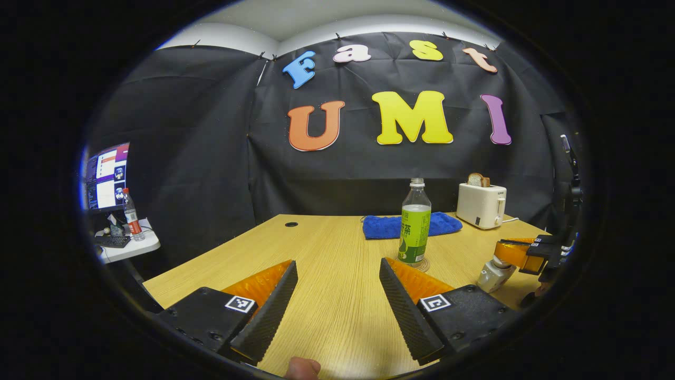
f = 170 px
Query: Which is further off, point (218, 136) or point (406, 234)?
a: point (406, 234)
b: point (218, 136)
Result: b
Query: Depth comparison between point (338, 297) and point (321, 249): which is farther?
a: point (321, 249)
b: point (338, 297)
Result: a
Query: Need to know the nearer one: point (320, 281) or point (472, 177).
a: point (320, 281)
b: point (472, 177)
Result: a
Query: Find out if point (426, 164) is farther than 0.8 m from the camera
a: Yes
b: No
Result: b
Query: How far is point (406, 234) to point (426, 164)?
a: 0.621 m
b: 0.439 m
c: 0.880 m
d: 1.247 m
Result: b
